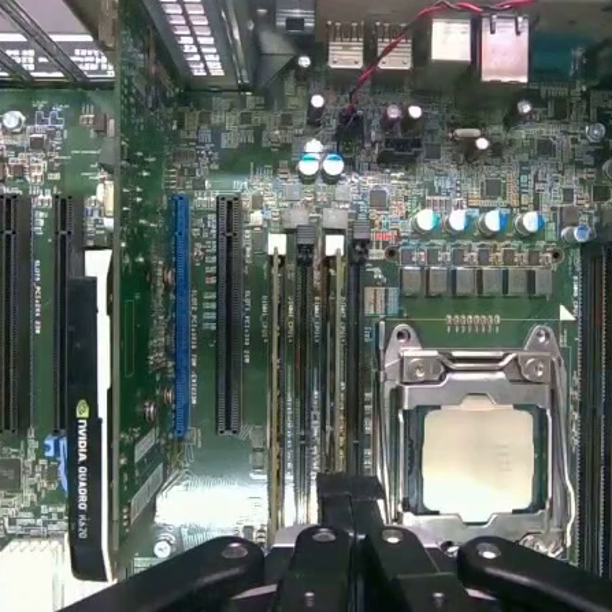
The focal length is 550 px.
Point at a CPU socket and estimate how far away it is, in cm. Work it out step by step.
Location: (471, 433)
Edge pixels: (375, 439), (568, 441)
Span in pixels = sqrt((568 - 375)^2 + (441 - 439)^2) = 193 px
Actual span: about 7.6 cm
Distance from the camera = focal length * actual span / span in pixels = 550 * 7.6 / 193 = 21.7 cm
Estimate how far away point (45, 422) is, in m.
0.209
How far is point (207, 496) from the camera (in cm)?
21.1
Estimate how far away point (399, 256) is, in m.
0.214
